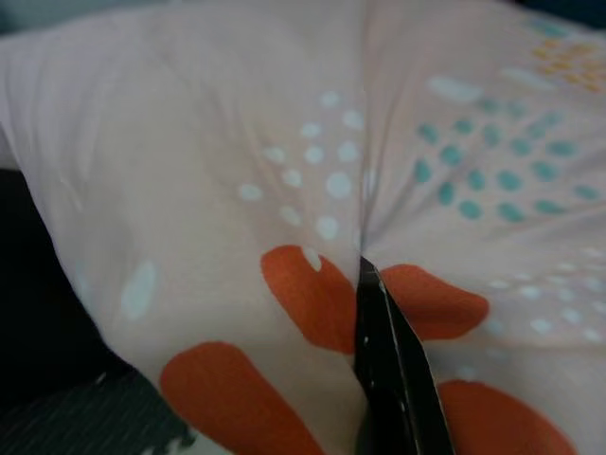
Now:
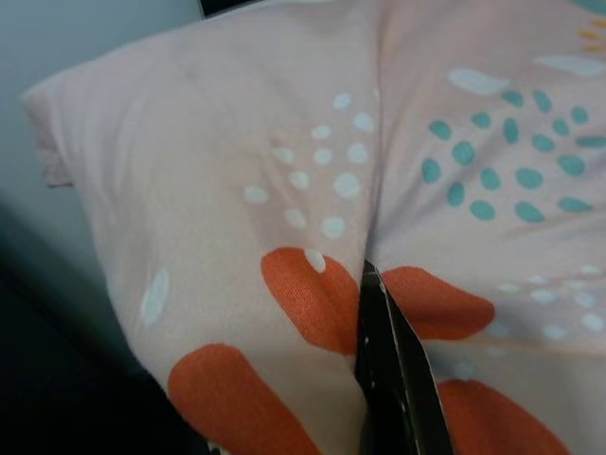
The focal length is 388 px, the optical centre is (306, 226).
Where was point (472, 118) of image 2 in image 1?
moved
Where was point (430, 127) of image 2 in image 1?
moved
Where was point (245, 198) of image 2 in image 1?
moved
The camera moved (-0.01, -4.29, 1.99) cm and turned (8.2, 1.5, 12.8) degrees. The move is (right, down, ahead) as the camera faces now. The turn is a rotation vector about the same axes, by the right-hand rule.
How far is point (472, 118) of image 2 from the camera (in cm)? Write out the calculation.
In image 1: it moved, so can't triangulate
Estimated depth ~ 11.8 cm
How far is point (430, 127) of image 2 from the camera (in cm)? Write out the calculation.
In image 1: it moved, so can't triangulate
Estimated depth ~ 11.7 cm
